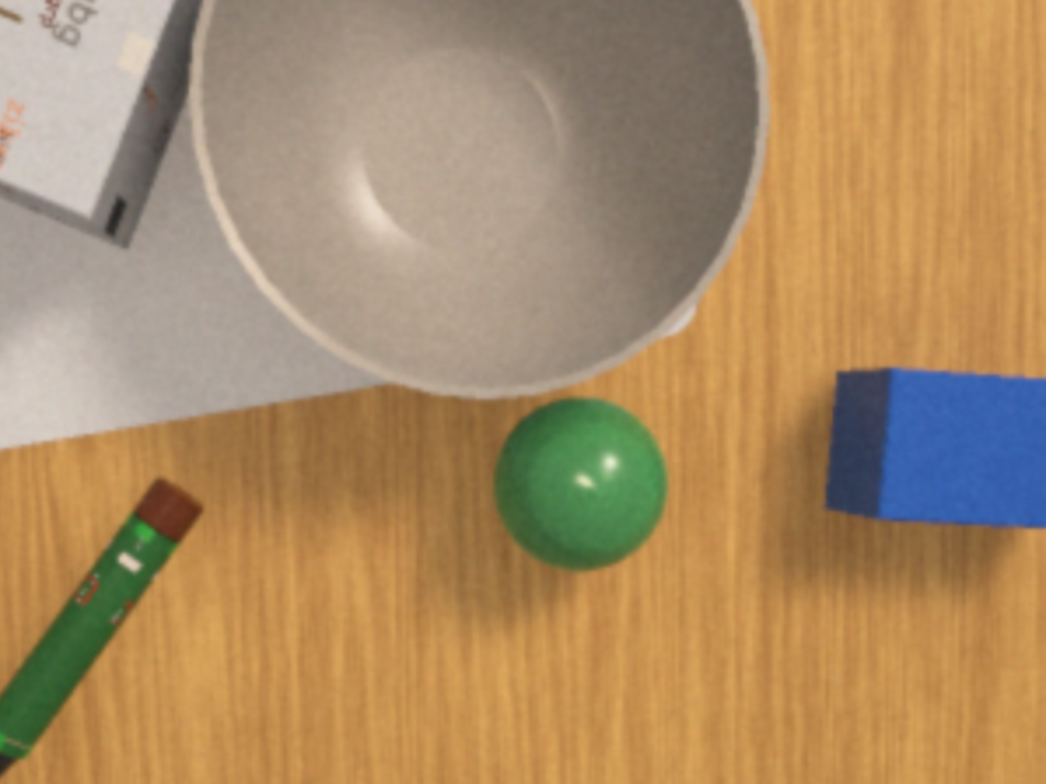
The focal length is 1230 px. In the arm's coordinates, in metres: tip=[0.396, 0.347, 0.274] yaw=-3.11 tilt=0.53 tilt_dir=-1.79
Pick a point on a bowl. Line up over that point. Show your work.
Bowl: pixel (481, 96)
Where the gripper would land: (352, 480)
Gap right in the image ≈ 0.044 m
Gap up in the image ≈ 0.127 m
Image right, in the arm's axes = (cos(yaw), sin(yaw)) = (cos(-3.11), sin(-3.11)) = (-1.000, -0.032)
Image up, in the arm's axes = (-sin(yaw), cos(yaw)) = (0.032, -1.000)
Move = gap right × image right + gap up × image up = 0.044 × (-1.000, -0.032) + 0.127 × (0.032, -1.000) = (-0.040, -0.128) m
Target = tip + move = (0.396, 0.347) + (-0.040, -0.128) = (0.356, 0.219) m
Length of the move = √((-0.040)² + (-0.128)²) = 0.134 m
Lined up to begin with (within 0.02 m)? 0.134 ≥ 0.02, so no
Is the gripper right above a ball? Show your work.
Ball: pixel (582, 484)
Where the gripper would land: (352, 480)
Gap right in the image ≈ 0.068 m
Gap up in the image ≈ 0.002 m
Image right, in the arm's axes = (cos(yaw), sin(yaw)) = (cos(-3.11), sin(-3.11)) = (-1.000, -0.032)
Image up, in the arm's axes = (-sin(yaw), cos(yaw)) = (0.032, -1.000)
Move = gap right × image right + gap up × image up = 0.068 × (-1.000, -0.032) + 0.002 × (0.032, -1.000) = (-0.068, -0.004) m
Target = tip + move = (0.396, 0.347) + (-0.068, -0.004) = (0.328, 0.343) m
Length of the move = √((-0.068)² + (-0.004)²) = 0.068 m
Lined up (within 0.02 m)? 0.068 ≥ 0.02, so no
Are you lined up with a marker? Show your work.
Marker: pixel (75, 642)
Where the gripper would land: (352, 480)
Gap right in the image ≈ -0.090 m
Gap up in the image ≈ -0.049 m
Image right, in the arm's axes = (cos(yaw), sin(yaw)) = (cos(-3.11), sin(-3.11)) = (-1.000, -0.032)
Image up, in the arm's axes = (-sin(yaw), cos(yaw)) = (0.032, -1.000)
Move = gap right × image right + gap up × image up = -0.090 × (-1.000, -0.032) + (-0.049) × (0.032, -1.000) = (0.088, 0.052) m
Target = tip + move = (0.396, 0.347) + (0.088, 0.052) = (0.484, 0.399) m
Length of the move = √(0.088² + 0.052²) = 0.102 m
Lined up (within 0.02 m)? 0.102 ≥ 0.02, so no
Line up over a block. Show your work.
Block: pixel (970, 449)
Where the gripper would land: (352, 480)
Gap right in the image ≈ 0.198 m
Gap up in the image ≈ 0.011 m
Image right, in the arm's axes = (cos(yaw), sin(yaw)) = (cos(-3.11), sin(-3.11)) = (-1.000, -0.032)
Image up, in the arm's axes = (-sin(yaw), cos(yaw)) = (0.032, -1.000)
Move = gap right × image right + gap up × image up = 0.198 × (-1.000, -0.032) + 0.011 × (0.032, -1.000) = (-0.198, -0.017) m
Target = tip + move = (0.396, 0.347) + (-0.198, -0.017) = (0.198, 0.330) m
Length of the move = √((-0.198)² + (-0.017)²) = 0.199 m
Lined up to begin with (within 0.02 m)? 0.199 ≥ 0.02, so no
